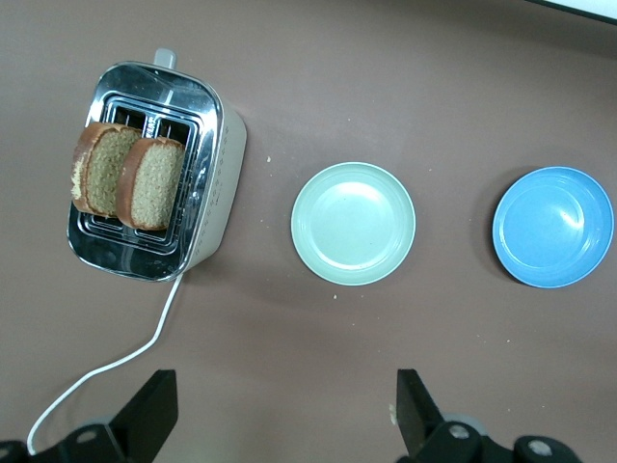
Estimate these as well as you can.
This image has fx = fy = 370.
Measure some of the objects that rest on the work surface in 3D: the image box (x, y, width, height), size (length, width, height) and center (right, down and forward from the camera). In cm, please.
1. mint green plate: [291, 162, 125, 124], [19.3, 19.3, 1.9], [7.2, -1.2, 61.1] cm

